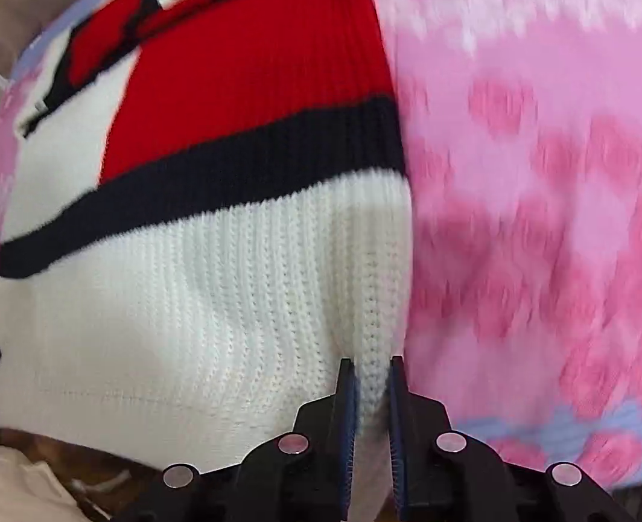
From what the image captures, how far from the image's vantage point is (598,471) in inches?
4.81

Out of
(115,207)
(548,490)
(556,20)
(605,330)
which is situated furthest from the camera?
(115,207)

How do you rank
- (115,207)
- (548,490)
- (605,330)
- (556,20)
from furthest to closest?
(115,207) → (556,20) → (605,330) → (548,490)

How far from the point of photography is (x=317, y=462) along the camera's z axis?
7.5cm

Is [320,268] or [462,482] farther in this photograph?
[320,268]

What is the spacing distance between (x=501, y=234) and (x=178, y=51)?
0.268m

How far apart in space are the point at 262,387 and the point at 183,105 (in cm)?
19.3

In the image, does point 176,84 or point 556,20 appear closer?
point 556,20

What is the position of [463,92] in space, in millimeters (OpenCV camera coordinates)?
(76, -95, 181)

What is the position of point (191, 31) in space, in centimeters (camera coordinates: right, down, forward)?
(-11.0, -18.4, 24.7)

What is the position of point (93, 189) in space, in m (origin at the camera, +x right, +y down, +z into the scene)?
(-0.182, -0.058, 0.253)

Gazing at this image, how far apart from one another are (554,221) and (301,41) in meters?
0.182

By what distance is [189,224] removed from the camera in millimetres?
201

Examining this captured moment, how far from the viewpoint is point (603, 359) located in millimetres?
132

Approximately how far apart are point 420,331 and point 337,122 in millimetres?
112

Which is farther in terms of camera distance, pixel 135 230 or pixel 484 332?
pixel 135 230

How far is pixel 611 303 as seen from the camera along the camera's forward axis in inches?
5.33

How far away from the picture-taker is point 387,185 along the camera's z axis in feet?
0.537

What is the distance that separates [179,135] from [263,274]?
0.413 ft

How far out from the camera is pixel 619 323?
0.132m

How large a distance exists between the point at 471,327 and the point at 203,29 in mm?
281

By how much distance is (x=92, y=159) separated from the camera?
268 millimetres

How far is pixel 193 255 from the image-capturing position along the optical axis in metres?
0.195
